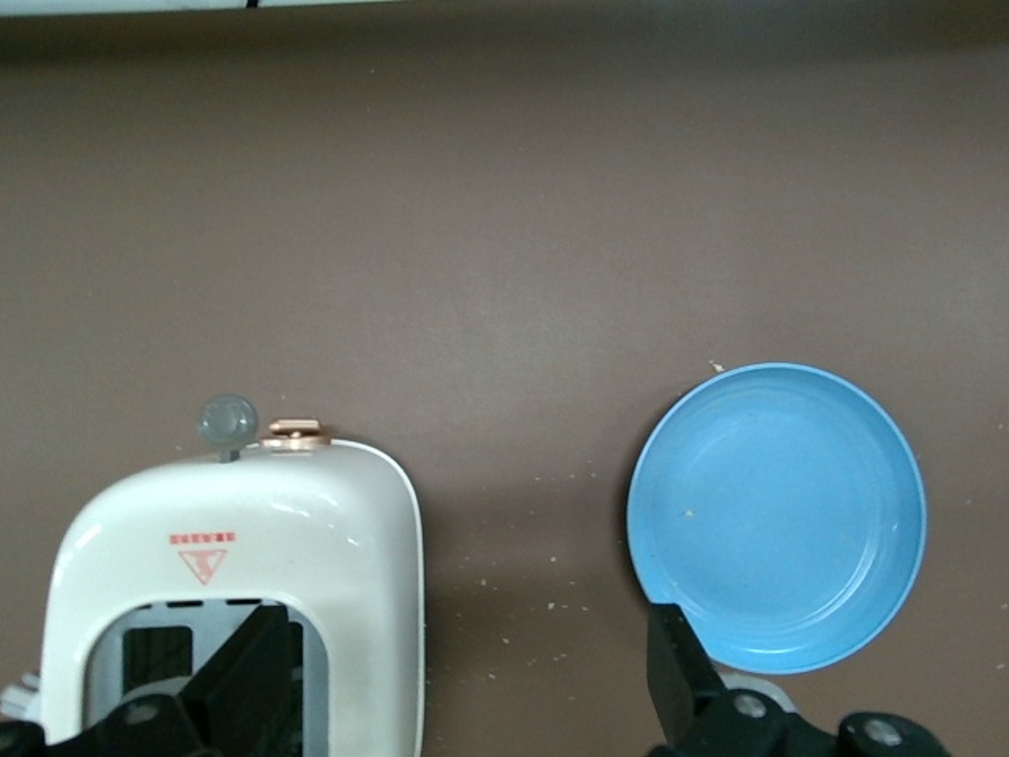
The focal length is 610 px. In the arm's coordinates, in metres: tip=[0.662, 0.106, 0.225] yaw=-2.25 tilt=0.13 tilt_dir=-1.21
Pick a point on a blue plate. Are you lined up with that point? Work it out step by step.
Blue plate: at (776, 511)
Where the gripper would land: (471, 491)
Error right in the picture ≈ 0.203 m
Error up in the picture ≈ -0.019 m
Picture right, in the arm's axes = (cos(yaw), sin(yaw)) = (cos(-2.25), sin(-2.25)) = (-0.628, -0.778)
Picture up, in the arm's axes = (-sin(yaw), cos(yaw)) = (0.778, -0.628)
Move = error right * picture right + error up * picture up = 0.203 * (-0.628, -0.778) + (-0.019) * (0.778, -0.628) = (-0.142, -0.146) m
New position = tip + move = (0.662, 0.106) + (-0.142, -0.146) = (0.520, -0.040) m
Distance to move = sqrt((-0.142)^2 + (-0.146)^2) = 0.204 m
Lined up (within 0.02 m)? 0.204 >= 0.02, so no
